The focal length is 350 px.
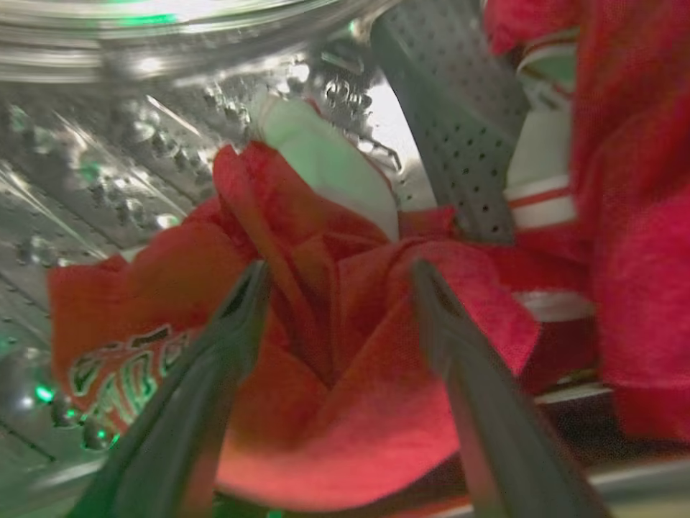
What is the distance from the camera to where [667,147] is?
0.108 metres

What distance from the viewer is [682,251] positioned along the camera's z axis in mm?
102

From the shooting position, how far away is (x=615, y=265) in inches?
4.45

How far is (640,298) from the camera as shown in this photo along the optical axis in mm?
107

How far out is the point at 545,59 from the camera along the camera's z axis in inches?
7.43

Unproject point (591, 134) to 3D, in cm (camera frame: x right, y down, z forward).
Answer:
(9.5, -4.8, 13.3)

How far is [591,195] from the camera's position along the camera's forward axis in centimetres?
13.1

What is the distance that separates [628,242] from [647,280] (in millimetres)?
13

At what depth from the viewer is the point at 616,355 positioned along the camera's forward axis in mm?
109

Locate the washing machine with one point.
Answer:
(33, 180)

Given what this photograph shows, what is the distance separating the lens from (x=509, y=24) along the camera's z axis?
199 millimetres

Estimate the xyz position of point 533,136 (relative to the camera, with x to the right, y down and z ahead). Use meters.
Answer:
(0.087, -0.057, 0.161)
